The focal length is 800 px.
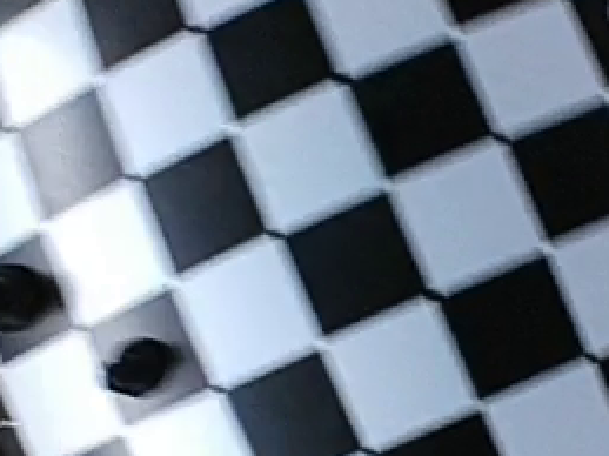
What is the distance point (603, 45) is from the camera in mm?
201

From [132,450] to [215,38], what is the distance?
0.116m

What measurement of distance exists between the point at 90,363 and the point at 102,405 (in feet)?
0.041

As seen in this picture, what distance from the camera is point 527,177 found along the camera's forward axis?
203 millimetres

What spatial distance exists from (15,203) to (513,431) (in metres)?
0.157

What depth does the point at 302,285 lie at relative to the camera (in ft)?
0.696

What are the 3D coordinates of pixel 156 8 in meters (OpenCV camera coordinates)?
(-0.044, -0.063, 0.225)

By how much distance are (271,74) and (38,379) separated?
109 millimetres

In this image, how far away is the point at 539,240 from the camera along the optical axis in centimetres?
20.2

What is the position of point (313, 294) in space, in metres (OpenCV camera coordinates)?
(0.003, 0.018, 0.211)

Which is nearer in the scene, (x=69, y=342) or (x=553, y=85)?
(x=553, y=85)

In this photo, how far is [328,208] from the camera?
21.2cm

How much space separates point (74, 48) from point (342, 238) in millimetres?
99

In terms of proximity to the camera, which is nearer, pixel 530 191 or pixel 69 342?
pixel 530 191

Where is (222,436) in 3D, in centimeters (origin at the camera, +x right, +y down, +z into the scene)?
(-2.4, 5.6, 21.4)

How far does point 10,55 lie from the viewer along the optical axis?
23.3 centimetres

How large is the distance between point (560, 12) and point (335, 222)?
0.272 ft

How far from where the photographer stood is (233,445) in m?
0.213

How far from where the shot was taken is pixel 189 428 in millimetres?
216

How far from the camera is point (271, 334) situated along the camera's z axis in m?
0.213
